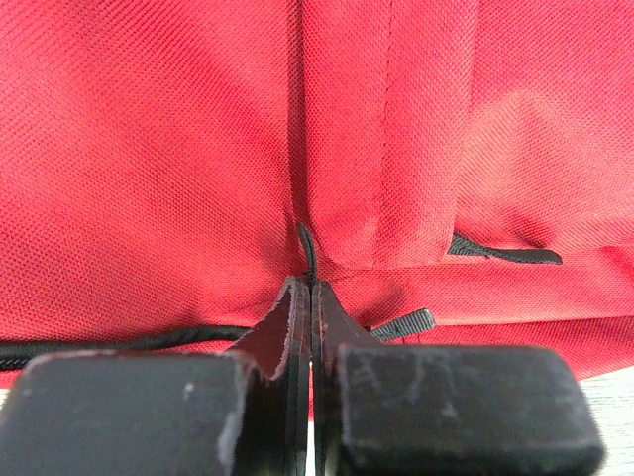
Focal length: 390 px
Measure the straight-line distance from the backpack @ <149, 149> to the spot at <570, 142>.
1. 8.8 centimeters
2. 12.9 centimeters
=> 2
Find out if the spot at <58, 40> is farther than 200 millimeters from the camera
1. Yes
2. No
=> 2
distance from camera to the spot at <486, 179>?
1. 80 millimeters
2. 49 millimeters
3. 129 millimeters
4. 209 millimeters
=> 3
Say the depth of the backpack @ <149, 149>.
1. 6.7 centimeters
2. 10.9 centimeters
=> 2
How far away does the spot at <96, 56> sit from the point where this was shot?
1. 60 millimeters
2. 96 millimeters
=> 2
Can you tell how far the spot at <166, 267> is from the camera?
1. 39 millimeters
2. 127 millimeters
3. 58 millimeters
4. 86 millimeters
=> 2
